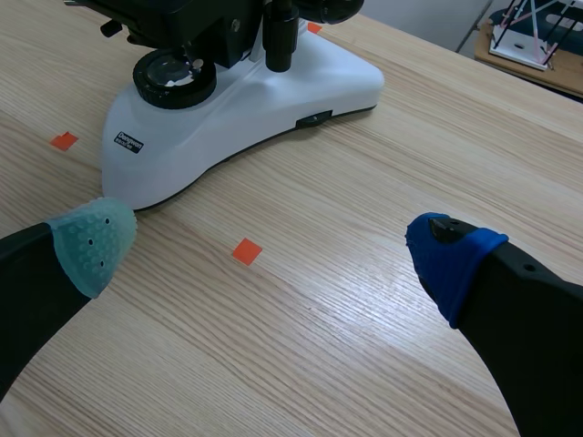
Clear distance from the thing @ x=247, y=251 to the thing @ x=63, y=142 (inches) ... 8 in
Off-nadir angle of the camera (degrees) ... 30 deg
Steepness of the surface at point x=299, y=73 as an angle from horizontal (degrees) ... 14 deg
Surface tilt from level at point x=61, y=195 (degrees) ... 0 deg
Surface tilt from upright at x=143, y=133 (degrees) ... 66 deg
